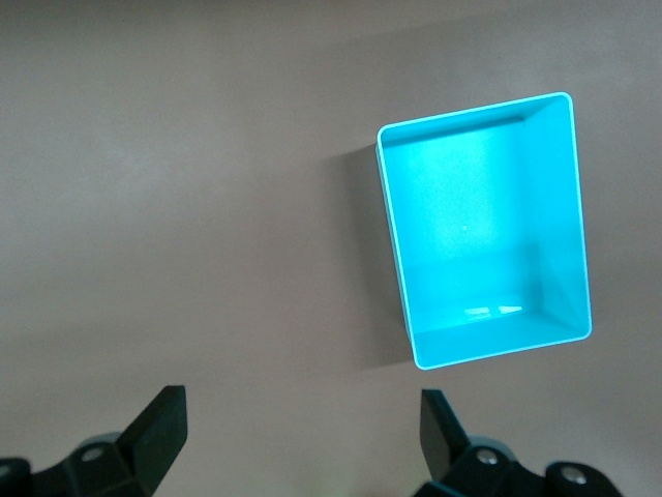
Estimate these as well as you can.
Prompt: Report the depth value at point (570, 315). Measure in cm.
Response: About 56.8 cm from the camera.

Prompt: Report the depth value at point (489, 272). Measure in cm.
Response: About 61.8 cm from the camera.

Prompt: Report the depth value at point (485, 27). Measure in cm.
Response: About 56.3 cm from the camera.

